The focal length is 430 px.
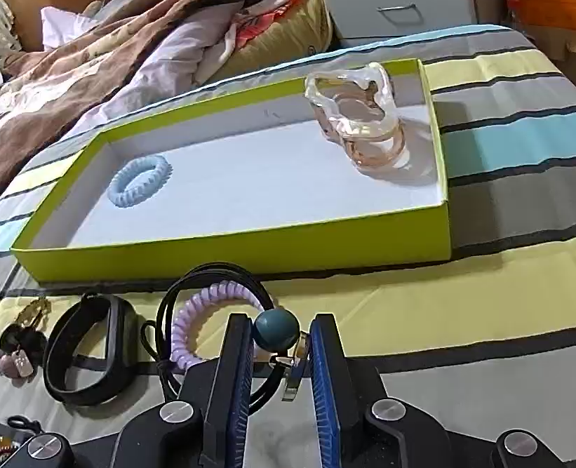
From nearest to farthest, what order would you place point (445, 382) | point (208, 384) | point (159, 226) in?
1. point (208, 384)
2. point (445, 382)
3. point (159, 226)

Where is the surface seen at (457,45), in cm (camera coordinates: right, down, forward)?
(15.0, -16.4, 33.3)

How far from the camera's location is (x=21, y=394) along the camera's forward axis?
20.3 centimetres

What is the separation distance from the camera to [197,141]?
13.35 inches

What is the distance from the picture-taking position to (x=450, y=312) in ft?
0.54

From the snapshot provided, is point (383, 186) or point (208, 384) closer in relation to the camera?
point (208, 384)

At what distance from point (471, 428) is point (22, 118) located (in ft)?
3.20

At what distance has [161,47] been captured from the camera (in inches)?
31.51

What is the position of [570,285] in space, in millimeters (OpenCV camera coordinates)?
(117, 22, 151)

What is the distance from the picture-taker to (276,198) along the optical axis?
0.25 metres

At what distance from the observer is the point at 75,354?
213mm

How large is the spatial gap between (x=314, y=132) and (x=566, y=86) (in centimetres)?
18.6

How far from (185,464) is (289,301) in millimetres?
131

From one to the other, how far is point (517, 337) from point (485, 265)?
0.127 ft

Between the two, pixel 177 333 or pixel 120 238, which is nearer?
pixel 177 333

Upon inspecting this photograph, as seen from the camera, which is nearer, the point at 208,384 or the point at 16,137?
the point at 208,384

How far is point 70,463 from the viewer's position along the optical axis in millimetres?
64

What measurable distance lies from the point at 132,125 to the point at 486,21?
2.985 ft

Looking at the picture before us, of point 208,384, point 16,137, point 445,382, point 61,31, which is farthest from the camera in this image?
point 61,31

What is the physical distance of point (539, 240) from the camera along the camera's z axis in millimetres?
172

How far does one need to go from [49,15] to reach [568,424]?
2.34 m

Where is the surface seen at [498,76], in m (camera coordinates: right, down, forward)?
(0.156, -0.115, 0.277)

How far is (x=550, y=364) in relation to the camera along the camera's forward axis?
5.24 inches
